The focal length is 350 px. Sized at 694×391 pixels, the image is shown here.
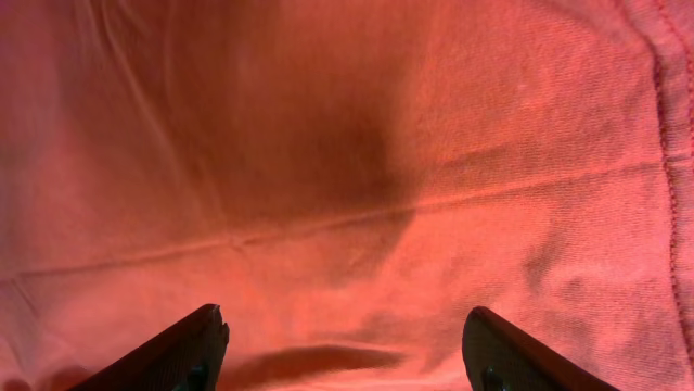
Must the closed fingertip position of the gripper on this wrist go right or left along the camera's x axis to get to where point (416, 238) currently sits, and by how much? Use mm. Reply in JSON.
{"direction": "right", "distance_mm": 28}

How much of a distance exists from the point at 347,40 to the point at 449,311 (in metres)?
0.11

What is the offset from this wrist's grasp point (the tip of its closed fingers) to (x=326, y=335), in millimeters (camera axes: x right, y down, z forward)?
(-8, 32, 73)

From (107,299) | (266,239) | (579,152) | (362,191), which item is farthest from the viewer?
(107,299)

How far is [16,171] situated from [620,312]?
0.29m

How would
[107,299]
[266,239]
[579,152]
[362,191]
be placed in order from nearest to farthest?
[579,152]
[362,191]
[266,239]
[107,299]

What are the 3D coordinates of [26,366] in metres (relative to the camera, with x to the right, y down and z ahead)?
(-0.255, 0.138, 0.281)

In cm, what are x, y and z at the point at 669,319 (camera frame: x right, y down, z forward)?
(11.0, 4.2, 11.8)

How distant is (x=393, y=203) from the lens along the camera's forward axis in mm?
133

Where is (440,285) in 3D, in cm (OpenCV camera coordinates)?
(3.8, 3.6, 14.0)

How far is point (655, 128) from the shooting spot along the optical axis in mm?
100

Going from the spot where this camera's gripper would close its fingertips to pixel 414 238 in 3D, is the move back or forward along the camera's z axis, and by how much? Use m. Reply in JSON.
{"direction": "forward", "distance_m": 0.041}

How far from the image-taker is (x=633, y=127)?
0.10 m

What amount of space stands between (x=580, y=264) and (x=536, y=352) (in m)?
0.07

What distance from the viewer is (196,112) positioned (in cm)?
14.5

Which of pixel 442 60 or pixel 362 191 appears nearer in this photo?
pixel 442 60

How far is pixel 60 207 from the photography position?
19.5 centimetres

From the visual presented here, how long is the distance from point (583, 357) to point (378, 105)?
4.80 inches

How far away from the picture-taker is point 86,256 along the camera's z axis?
8.07 inches

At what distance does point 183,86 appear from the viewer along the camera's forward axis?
14.2cm

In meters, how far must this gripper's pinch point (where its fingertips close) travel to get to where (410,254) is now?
0.05

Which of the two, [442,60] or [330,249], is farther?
[330,249]

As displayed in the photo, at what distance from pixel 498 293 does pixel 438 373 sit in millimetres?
50

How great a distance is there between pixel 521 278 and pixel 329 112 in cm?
9.3

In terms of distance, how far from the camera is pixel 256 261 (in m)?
0.17

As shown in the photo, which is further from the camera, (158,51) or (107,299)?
(107,299)

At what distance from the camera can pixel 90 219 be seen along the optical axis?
19.1cm
